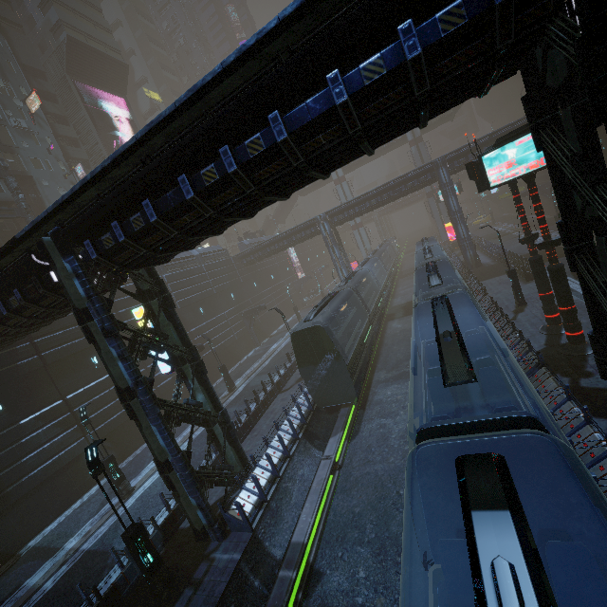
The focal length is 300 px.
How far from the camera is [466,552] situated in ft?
12.7

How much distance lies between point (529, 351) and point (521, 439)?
36.1 feet

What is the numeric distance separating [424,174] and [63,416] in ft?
121

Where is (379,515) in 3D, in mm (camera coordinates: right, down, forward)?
(2706, 7514, 10758)

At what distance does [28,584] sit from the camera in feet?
42.9

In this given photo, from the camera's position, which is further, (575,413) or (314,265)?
(314,265)

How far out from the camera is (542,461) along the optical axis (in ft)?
14.5

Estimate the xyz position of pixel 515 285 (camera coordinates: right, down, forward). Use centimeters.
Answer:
(1344, -117, 1925)

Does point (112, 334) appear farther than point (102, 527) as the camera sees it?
No

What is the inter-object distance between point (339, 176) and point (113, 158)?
182ft

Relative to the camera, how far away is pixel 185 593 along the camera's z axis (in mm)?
9656

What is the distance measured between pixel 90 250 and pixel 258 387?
18.1m

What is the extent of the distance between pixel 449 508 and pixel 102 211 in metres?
10.4

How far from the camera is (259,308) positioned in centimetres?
3703

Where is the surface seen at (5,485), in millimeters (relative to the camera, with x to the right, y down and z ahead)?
(-15802, 9622, 16078)

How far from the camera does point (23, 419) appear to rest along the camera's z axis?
17797 millimetres

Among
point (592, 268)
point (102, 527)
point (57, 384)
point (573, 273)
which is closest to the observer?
point (592, 268)

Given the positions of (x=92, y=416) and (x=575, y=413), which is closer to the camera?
(x=575, y=413)

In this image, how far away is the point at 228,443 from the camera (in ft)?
43.1

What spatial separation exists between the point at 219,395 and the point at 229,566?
17.5 m

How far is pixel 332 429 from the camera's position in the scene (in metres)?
15.6

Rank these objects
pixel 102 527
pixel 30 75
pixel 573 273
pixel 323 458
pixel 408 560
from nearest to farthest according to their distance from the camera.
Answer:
pixel 408 560 < pixel 323 458 < pixel 102 527 < pixel 573 273 < pixel 30 75

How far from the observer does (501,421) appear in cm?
492
